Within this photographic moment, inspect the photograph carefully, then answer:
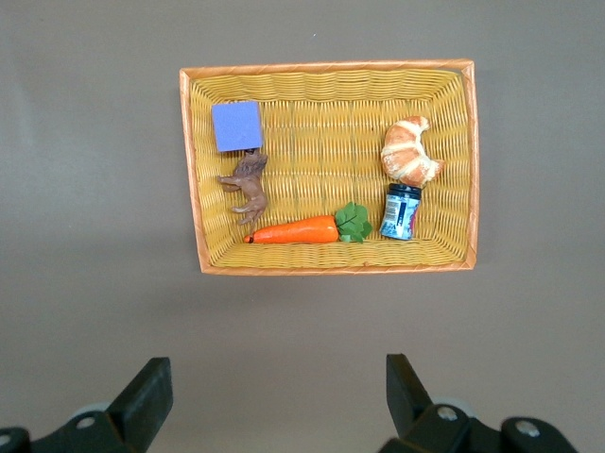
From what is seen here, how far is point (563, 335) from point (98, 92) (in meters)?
0.827

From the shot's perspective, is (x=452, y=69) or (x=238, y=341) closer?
(x=452, y=69)

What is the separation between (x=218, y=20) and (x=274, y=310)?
449 millimetres

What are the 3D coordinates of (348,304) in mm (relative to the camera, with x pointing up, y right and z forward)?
(-123, 70, 587)

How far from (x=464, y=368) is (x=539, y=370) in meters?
0.123

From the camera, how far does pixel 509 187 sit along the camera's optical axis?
0.558 m

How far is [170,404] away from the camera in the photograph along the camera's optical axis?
0.149m

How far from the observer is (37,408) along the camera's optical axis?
2.030ft

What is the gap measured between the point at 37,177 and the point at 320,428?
0.616 metres

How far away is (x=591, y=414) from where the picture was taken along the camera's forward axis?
60.3 cm

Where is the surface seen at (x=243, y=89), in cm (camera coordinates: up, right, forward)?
(19.3, -8.5, 50.5)

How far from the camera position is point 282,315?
0.591 m

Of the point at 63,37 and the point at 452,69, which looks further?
the point at 63,37

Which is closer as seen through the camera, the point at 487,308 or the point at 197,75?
the point at 197,75

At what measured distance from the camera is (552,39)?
0.529m

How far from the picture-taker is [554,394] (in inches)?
23.62

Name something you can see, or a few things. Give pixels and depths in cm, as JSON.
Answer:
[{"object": "yellow basket", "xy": [331, 260], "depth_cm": 53.0}]

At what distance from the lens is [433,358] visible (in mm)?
596
